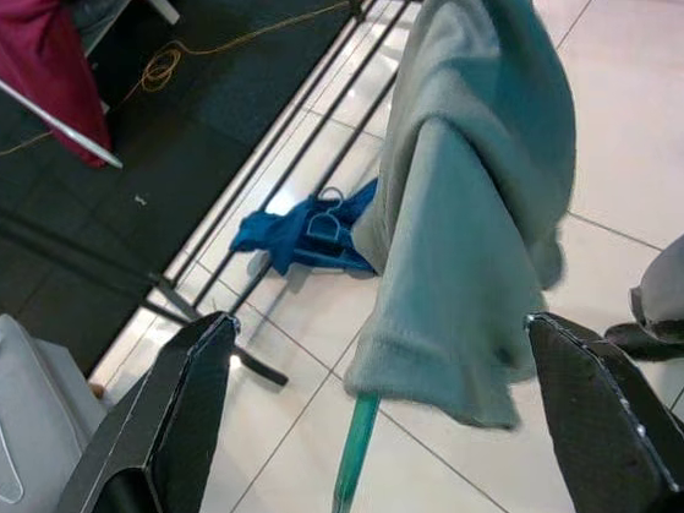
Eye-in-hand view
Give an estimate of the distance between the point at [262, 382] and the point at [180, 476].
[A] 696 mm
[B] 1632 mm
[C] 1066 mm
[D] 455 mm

[C] 1066 mm

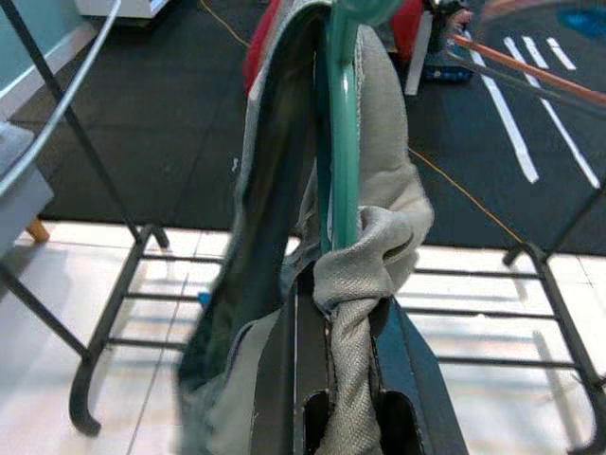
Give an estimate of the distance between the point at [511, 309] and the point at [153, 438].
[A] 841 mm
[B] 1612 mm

[A] 841 mm

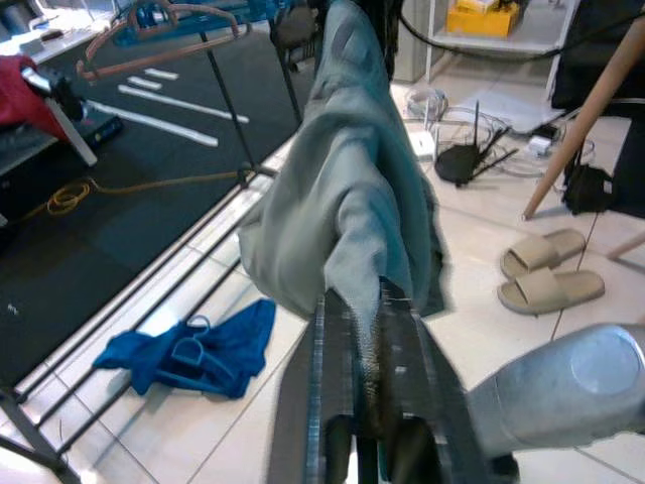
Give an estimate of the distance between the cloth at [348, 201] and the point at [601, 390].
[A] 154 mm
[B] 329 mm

[B] 329 mm

